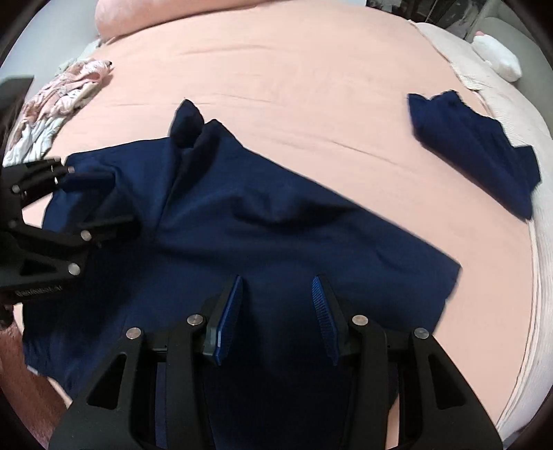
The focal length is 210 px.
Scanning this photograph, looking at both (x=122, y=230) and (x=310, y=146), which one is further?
(x=310, y=146)

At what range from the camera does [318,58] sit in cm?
22.4

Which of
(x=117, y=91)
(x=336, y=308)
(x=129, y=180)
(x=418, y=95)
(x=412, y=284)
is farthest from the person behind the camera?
(x=117, y=91)

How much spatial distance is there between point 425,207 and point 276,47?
30.2 centimetres

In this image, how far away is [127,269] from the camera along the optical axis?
126 millimetres

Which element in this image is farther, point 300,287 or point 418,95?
point 418,95

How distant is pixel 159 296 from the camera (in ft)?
0.397

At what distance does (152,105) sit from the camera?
0.201 metres

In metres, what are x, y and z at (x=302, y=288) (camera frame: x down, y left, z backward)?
(0.034, -0.017, -0.122)

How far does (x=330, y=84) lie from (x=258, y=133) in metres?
0.116

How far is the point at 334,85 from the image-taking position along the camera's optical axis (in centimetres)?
19.6

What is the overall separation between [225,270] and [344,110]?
7.12 inches

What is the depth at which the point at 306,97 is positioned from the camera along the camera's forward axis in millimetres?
188

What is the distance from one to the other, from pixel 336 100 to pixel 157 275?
224 millimetres

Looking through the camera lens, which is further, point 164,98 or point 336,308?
point 164,98

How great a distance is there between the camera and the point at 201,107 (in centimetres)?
18.9

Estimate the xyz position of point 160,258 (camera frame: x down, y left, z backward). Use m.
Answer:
(0.019, 0.076, -0.129)

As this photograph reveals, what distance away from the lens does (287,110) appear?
18.0 centimetres

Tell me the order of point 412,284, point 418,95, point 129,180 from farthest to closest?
point 418,95 > point 129,180 > point 412,284

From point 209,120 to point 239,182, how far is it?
0.259ft

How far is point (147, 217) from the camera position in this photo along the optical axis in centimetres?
13.3

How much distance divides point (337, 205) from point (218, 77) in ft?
0.717

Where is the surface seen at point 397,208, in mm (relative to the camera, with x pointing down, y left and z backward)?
(-16, -94, -142)
